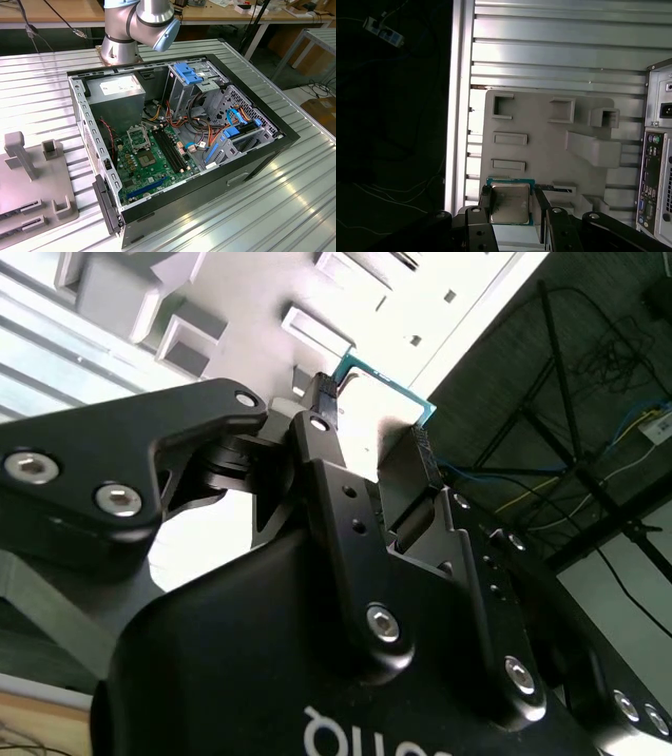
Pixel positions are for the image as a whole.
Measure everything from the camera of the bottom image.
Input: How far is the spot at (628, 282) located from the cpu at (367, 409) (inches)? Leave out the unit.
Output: 52.1
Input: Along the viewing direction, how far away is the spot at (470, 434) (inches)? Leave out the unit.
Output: 52.4
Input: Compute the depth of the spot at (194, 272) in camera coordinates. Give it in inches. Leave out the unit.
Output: 11.4
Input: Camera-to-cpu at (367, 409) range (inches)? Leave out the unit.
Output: 6.0
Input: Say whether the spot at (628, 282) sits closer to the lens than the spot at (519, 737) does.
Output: No.
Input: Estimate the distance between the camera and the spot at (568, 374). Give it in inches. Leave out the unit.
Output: 48.4
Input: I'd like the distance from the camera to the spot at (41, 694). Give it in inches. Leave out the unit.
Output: 37.3
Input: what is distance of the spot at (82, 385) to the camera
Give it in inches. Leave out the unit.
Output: 13.6
